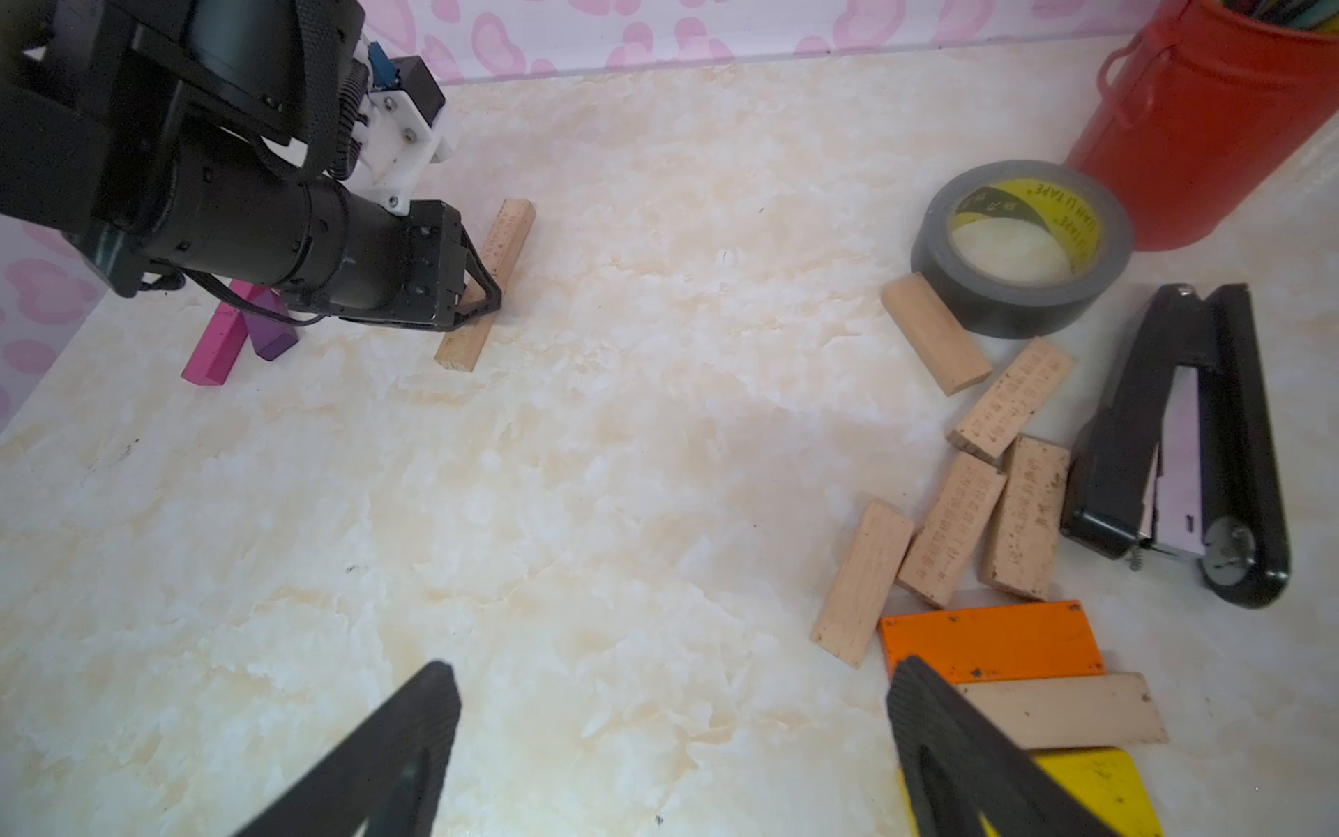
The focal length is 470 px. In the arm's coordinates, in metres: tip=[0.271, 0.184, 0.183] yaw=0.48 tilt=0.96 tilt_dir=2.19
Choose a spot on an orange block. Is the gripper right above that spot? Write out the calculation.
Orange block: at (988, 642)
Where the gripper would land: (732, 686)
Error right in the picture: about 0.121 m
Error up in the picture: about 0.017 m
Picture right, in the arm's axes = (cos(yaw), sin(yaw)) = (cos(0.48), sin(0.48)) = (0.887, 0.462)
Picture up, in the arm's axes = (-sin(yaw), cos(yaw)) = (-0.462, 0.887)
Move = error right * picture right + error up * picture up = 0.121 * (0.887, 0.462) + 0.017 * (-0.462, 0.887) = (0.099, 0.071) m
New position = tip + move = (0.271, 0.184) + (0.099, 0.071) = (0.370, 0.255) m
Distance to move = sqrt(0.099^2 + 0.071^2) = 0.122 m
Lined up (within 0.02 m)? 0.122 >= 0.02, so no
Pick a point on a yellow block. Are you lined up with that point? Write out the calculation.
Yellow block: at (1100, 790)
Where the gripper would land: (732, 686)
Error right in the picture: about 0.148 m
Error up in the picture: about -0.034 m
Picture right, in the arm's axes = (cos(yaw), sin(yaw)) = (cos(0.48), sin(0.48)) = (0.887, 0.462)
Picture up, in the arm's axes = (-sin(yaw), cos(yaw)) = (-0.462, 0.887)
Move = error right * picture right + error up * picture up = 0.148 * (0.887, 0.462) + (-0.034) * (-0.462, 0.887) = (0.147, 0.038) m
New position = tip + move = (0.271, 0.184) + (0.147, 0.038) = (0.418, 0.222) m
Distance to move = sqrt(0.147^2 + 0.038^2) = 0.152 m
Lined up (within 0.02 m)? 0.152 >= 0.02, so no
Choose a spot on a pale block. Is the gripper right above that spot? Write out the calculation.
Pale block: at (1073, 709)
Where the gripper would land: (732, 686)
Error right in the picture: about 0.148 m
Error up in the picture: about -0.008 m
Picture right, in the arm's axes = (cos(yaw), sin(yaw)) = (cos(0.48), sin(0.48)) = (0.887, 0.462)
Picture up, in the arm's axes = (-sin(yaw), cos(yaw)) = (-0.462, 0.887)
Move = error right * picture right + error up * picture up = 0.148 * (0.887, 0.462) + (-0.008) * (-0.462, 0.887) = (0.135, 0.061) m
New position = tip + move = (0.271, 0.184) + (0.135, 0.061) = (0.406, 0.245) m
Distance to move = sqrt(0.135^2 + 0.061^2) = 0.148 m
Lined up (within 0.02 m)? 0.148 >= 0.02, so no
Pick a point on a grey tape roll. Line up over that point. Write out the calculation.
Grey tape roll: at (1014, 314)
Where the gripper would land: (732, 686)
Error right in the picture: about 0.175 m
Error up in the picture: about 0.178 m
Picture right, in the arm's axes = (cos(yaw), sin(yaw)) = (cos(0.48), sin(0.48)) = (0.887, 0.462)
Picture up, in the arm's axes = (-sin(yaw), cos(yaw)) = (-0.462, 0.887)
Move = error right * picture right + error up * picture up = 0.175 * (0.887, 0.462) + 0.178 * (-0.462, 0.887) = (0.073, 0.239) m
New position = tip + move = (0.271, 0.184) + (0.073, 0.239) = (0.344, 0.423) m
Distance to move = sqrt(0.073^2 + 0.239^2) = 0.250 m
Lined up before moving (within 0.02 m)? 0.250 >= 0.02, so no
